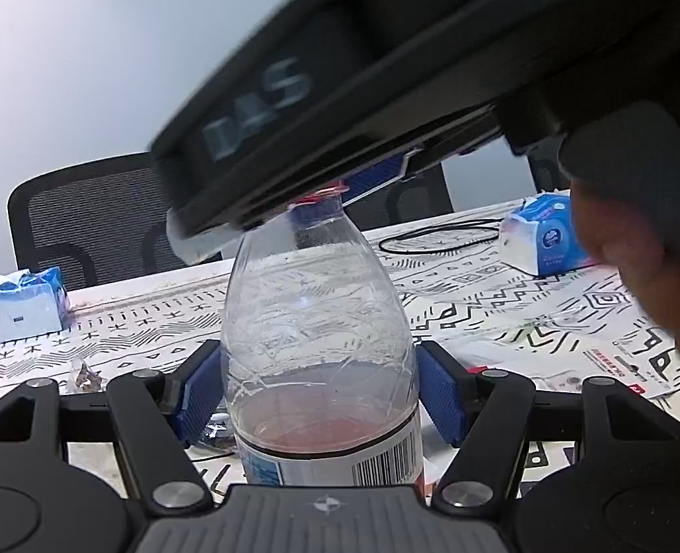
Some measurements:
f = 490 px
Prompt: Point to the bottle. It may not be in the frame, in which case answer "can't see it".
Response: (321, 345)

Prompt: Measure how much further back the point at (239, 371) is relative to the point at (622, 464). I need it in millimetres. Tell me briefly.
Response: The gap is 70 mm.

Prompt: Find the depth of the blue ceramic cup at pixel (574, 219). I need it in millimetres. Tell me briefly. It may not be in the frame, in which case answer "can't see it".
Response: can't see it

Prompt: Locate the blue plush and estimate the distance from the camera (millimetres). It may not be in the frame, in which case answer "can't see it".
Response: can't see it

